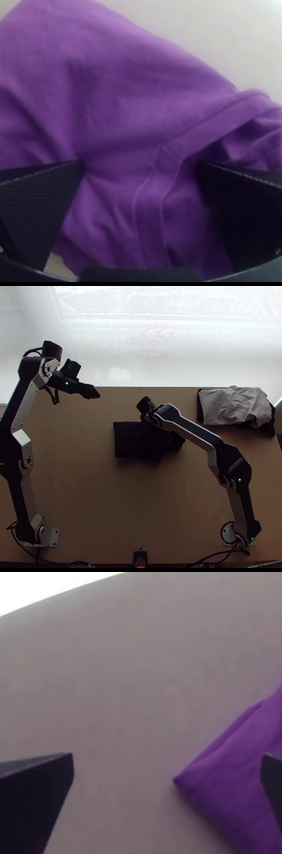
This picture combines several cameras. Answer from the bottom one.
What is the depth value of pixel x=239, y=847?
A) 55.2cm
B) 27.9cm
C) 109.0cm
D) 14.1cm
B)
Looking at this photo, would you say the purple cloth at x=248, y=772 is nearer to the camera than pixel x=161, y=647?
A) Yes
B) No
A)
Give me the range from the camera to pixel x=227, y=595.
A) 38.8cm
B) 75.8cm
A)
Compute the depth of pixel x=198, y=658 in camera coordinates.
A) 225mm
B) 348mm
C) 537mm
B)
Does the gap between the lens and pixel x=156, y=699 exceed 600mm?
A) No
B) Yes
A)
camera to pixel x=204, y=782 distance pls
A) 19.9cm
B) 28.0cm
B)
